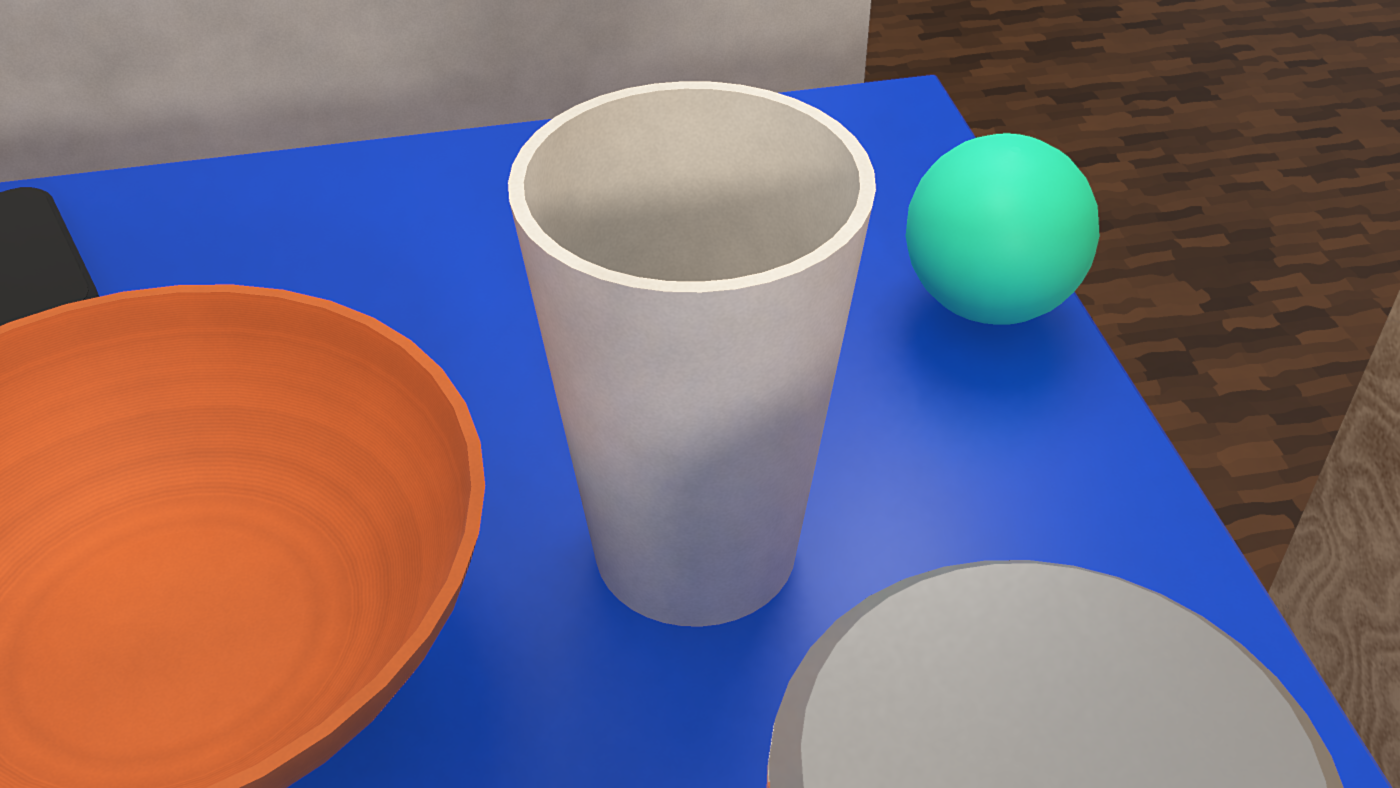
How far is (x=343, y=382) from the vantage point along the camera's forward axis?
1.151ft

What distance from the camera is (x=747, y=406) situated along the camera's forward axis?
10.76 inches

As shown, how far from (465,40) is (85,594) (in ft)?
1.061

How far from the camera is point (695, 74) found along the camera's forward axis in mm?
620

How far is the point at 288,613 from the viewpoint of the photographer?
329 mm

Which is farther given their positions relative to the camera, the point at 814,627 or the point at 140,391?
the point at 140,391

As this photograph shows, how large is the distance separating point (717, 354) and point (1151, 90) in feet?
5.884

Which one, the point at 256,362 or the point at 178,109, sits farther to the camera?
the point at 178,109

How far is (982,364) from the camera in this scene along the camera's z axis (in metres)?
0.397

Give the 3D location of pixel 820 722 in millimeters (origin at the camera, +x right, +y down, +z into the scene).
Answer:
(16, 43, 183)

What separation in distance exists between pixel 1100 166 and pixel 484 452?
5.028 feet

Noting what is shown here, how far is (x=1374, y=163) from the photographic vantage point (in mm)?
1768

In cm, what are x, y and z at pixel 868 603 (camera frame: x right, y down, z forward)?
(2.4, 3.0, 20.0)

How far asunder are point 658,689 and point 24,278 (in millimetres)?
237

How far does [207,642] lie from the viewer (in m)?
0.323

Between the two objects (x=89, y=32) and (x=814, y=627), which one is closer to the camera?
(x=814, y=627)

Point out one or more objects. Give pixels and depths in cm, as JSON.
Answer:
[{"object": "ball", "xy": [1002, 229], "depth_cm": 37.3}]

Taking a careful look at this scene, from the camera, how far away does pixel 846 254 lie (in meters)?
0.261
